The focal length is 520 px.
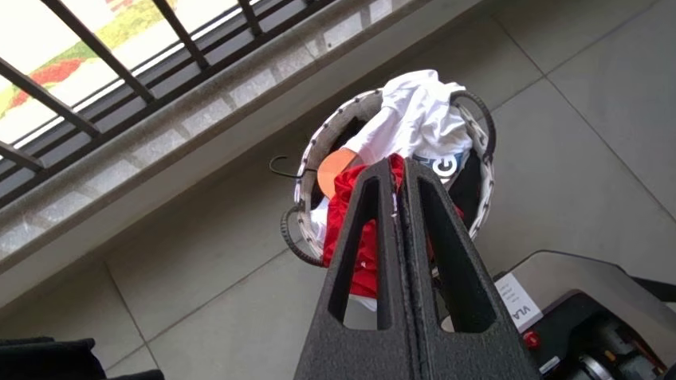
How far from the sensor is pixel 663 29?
1.356 m

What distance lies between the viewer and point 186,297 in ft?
4.338

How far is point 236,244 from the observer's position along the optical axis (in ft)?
4.405

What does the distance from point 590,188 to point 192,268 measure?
3.387ft

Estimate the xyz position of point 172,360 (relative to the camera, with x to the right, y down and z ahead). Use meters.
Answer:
(-0.413, 0.427, 1.288)

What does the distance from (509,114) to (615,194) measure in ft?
1.082

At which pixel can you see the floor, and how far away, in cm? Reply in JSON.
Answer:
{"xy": [636, 136], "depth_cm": 129.8}

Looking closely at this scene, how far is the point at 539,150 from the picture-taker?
1315 millimetres

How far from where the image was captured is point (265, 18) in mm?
1136

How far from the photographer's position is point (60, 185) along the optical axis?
3.675 ft

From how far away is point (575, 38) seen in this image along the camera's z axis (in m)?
1.374

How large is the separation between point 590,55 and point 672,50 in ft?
0.700

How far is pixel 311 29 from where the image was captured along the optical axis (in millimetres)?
1169

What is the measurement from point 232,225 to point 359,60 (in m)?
0.531

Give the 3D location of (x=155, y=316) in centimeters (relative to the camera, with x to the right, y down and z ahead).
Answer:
(-46.5, 32.5, 131.9)
